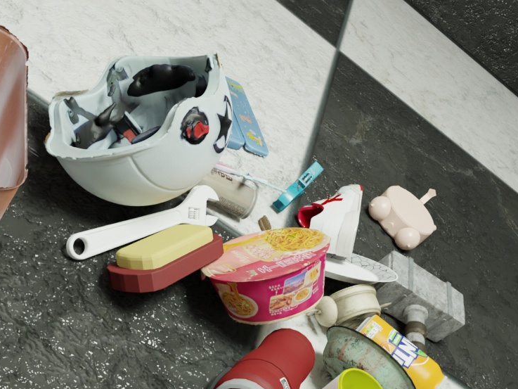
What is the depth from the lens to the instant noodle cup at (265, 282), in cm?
88.3
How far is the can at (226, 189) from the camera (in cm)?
101.8
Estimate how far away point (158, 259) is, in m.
0.817
